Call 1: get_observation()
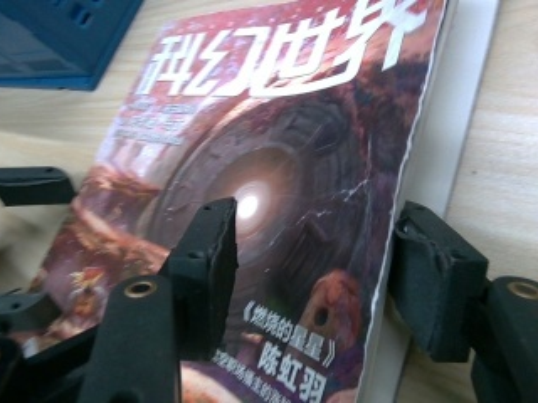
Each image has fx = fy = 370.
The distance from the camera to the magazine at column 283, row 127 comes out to 14.6 centimetres.
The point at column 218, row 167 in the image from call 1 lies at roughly 15.5 centimetres from the camera.
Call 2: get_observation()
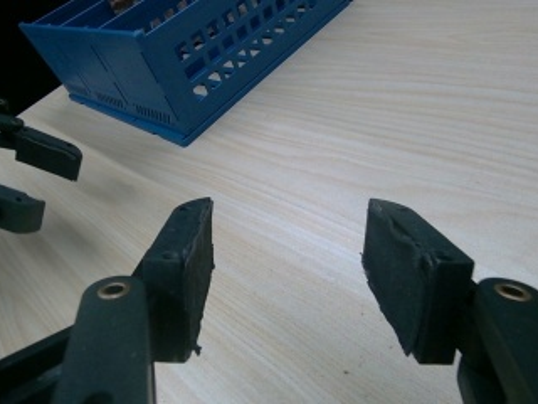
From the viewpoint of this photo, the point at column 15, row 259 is 26.6 centimetres away.
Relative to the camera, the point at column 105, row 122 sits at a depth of 37.7 centimetres.
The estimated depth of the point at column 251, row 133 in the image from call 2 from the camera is 29.3 centimetres.
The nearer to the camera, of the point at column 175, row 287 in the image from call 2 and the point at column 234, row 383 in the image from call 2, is the point at column 175, row 287 in the image from call 2.
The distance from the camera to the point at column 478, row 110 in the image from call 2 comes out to 24.2 centimetres.
